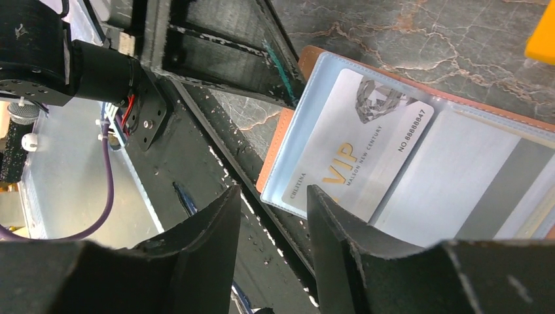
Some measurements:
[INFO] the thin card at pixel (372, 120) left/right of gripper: right
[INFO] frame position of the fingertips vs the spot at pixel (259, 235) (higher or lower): higher
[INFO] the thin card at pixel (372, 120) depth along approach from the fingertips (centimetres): 3.2
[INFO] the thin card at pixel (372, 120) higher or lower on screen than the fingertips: higher
